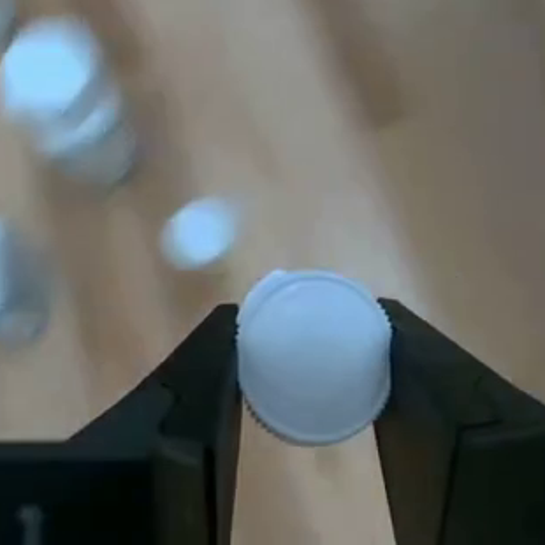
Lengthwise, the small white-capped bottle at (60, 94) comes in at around 0.08 m.
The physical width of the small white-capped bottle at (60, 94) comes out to 0.05 m.
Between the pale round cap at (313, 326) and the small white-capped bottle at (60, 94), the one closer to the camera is the pale round cap.
